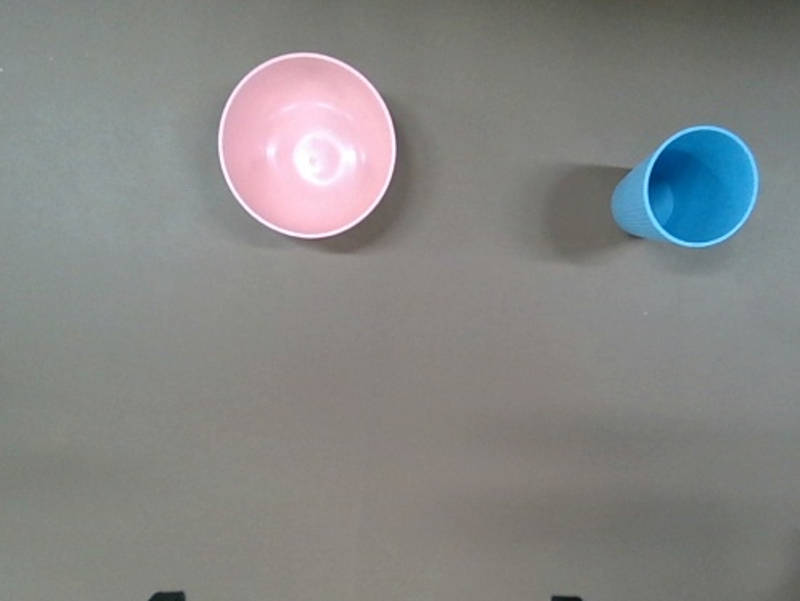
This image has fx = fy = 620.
(1) If the cup were nudged away from the picture's centre line, which way would it travel, right or left?
Solution: right
(2) To grab the cup, should the gripper move toward the right or left side of the image?
Solution: right
